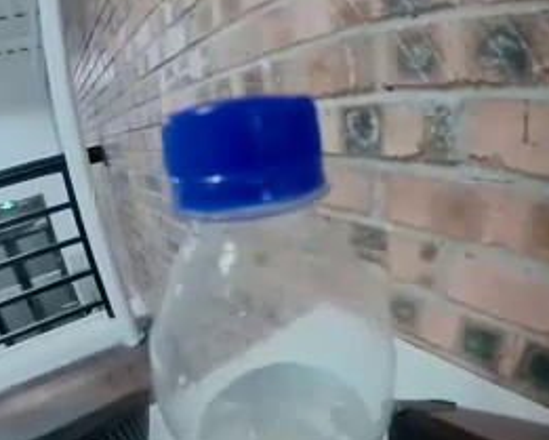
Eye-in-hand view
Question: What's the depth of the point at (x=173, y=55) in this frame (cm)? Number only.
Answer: 56.0

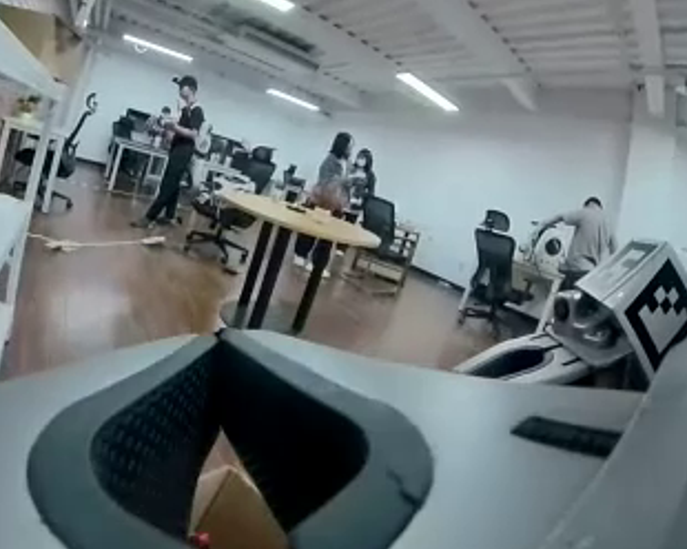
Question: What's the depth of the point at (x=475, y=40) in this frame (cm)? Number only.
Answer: 277.8

